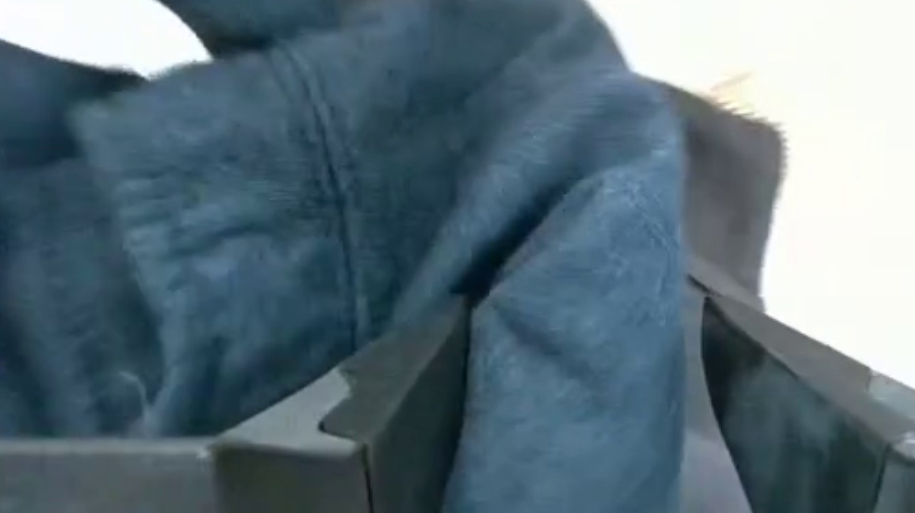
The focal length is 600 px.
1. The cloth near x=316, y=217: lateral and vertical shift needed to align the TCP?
Needs 4.8 cm to the left and 2.2 cm up to point at the cloth near x=316, y=217.
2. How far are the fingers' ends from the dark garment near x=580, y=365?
The dark garment near x=580, y=365 is 1.7 cm away.
